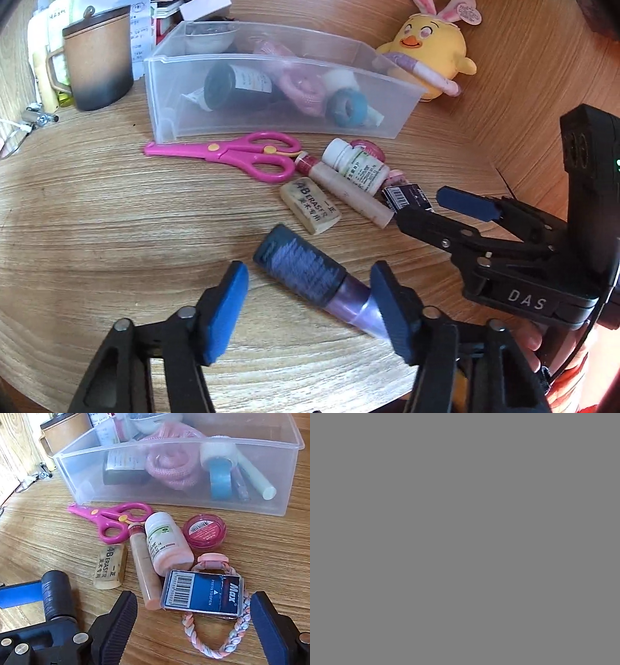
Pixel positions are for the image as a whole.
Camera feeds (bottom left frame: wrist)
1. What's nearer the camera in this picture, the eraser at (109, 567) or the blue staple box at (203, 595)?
the blue staple box
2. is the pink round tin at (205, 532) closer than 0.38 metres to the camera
yes
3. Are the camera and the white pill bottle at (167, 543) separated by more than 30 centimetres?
no
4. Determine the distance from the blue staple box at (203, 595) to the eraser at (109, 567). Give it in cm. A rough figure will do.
8 centimetres
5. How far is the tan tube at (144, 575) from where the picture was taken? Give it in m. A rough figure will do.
0.15 metres
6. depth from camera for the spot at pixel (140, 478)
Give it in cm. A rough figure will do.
21 centimetres
